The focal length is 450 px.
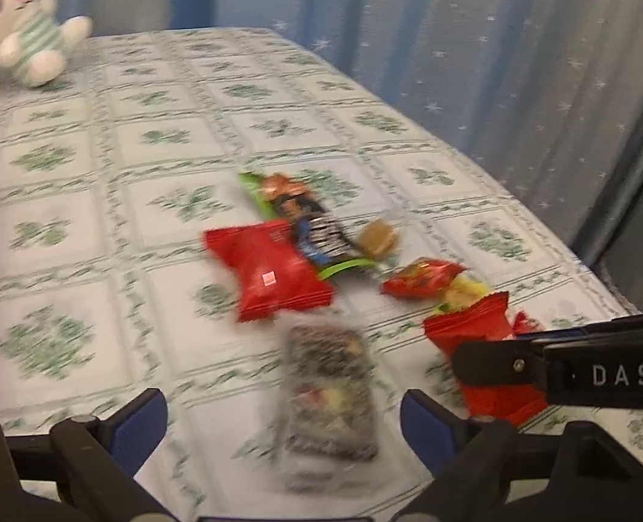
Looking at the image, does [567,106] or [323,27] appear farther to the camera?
[567,106]

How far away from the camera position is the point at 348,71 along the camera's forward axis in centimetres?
83.2

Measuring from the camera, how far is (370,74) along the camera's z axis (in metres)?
0.828

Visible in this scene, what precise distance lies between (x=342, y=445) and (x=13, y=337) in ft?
0.549

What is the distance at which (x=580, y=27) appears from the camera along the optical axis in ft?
2.744

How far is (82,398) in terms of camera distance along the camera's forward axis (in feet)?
0.573

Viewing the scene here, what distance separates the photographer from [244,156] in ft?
1.117

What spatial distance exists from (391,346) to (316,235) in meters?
0.079

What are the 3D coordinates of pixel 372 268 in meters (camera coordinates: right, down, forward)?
(0.031, 0.004, 0.274)

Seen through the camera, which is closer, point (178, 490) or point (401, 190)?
point (178, 490)

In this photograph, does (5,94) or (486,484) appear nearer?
(486,484)

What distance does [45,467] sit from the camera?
0.077 metres

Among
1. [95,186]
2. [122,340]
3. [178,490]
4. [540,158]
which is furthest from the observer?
[540,158]

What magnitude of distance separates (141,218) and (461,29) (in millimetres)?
733

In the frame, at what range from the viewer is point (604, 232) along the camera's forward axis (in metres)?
1.078

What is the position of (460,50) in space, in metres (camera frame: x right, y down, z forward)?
(0.270, -0.403, 0.772)

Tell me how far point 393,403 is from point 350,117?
11.92 inches

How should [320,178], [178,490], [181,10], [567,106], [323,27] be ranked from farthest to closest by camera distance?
[567,106], [323,27], [181,10], [320,178], [178,490]

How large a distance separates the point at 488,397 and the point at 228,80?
41.1cm

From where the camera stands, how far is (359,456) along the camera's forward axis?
0.161m

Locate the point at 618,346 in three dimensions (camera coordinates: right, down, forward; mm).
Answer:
(87, 24, 110)

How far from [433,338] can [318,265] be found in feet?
0.246

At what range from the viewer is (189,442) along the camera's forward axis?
0.172 meters
